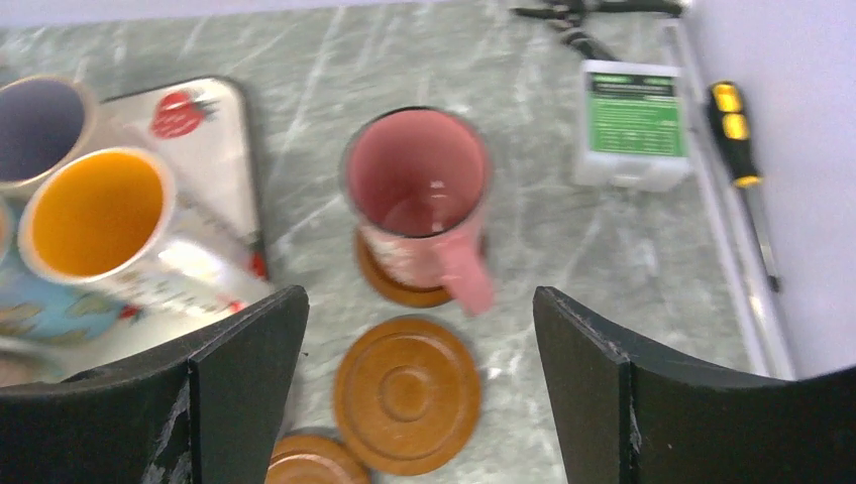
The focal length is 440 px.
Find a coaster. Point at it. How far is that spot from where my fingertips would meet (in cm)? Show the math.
Where the fingertips would meet: pixel (419, 295), depth ≈ 14.9 cm
Coaster: pixel (408, 388), depth ≈ 32.7 cm
Forward = object depth − fingertip depth = 32.7 − 14.9 = 17.8 cm
Right of the fingertips ≈ -1.5 cm
Down from the fingertips ≈ 9.2 cm
Total distance = √(forward² + right² + down²) = √(17.8² + (-1.5)² + 9.2²) = 20.1 cm
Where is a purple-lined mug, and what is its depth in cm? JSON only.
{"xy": [58, 126], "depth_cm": 30.7}
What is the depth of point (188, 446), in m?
0.080
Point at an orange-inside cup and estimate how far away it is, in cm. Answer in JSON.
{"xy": [99, 202], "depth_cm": 28.3}
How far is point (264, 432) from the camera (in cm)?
11.5
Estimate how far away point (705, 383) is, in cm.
6.2
